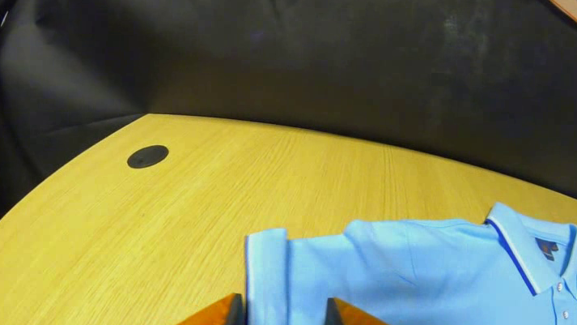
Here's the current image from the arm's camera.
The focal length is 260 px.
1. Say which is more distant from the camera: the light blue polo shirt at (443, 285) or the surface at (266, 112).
the surface at (266, 112)
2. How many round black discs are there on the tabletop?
Just one
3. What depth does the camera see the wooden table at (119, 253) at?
6 inches
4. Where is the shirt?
The shirt is lying on the table.
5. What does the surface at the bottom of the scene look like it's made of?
Light yellowish wood
